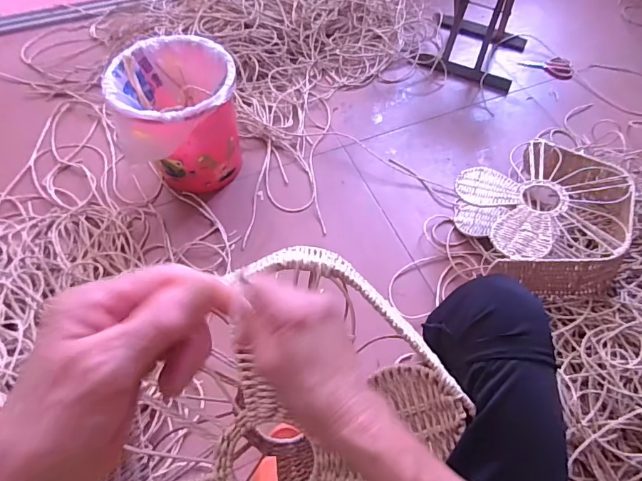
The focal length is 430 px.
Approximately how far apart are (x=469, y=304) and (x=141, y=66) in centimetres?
83.2

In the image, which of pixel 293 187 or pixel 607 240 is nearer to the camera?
pixel 607 240

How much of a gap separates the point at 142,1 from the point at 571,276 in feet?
4.585

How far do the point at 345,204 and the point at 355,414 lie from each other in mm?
753

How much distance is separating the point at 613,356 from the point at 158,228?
932 millimetres

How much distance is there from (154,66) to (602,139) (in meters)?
1.016

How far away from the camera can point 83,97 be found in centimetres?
117.5

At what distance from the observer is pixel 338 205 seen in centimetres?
101.2

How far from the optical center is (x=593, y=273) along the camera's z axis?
75.7 centimetres

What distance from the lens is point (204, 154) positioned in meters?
0.935

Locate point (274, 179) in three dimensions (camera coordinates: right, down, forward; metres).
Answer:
(-0.106, -0.147, 1.052)

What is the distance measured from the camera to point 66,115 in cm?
115.5

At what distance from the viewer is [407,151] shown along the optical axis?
3.615 feet

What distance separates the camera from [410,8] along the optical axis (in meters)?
1.235

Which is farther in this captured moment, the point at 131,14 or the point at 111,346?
the point at 131,14

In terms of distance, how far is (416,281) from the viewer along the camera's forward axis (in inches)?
36.24

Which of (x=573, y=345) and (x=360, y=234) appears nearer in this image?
(x=573, y=345)

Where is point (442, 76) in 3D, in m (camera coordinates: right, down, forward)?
(0.349, -0.469, 1.204)

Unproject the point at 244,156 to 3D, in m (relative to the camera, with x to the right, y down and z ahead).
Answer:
(-0.185, -0.210, 1.091)

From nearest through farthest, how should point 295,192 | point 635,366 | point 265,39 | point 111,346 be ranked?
point 111,346 → point 635,366 → point 295,192 → point 265,39

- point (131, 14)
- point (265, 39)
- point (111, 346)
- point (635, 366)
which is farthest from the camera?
point (131, 14)

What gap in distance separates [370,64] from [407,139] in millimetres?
267

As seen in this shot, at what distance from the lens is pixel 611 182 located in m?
0.849
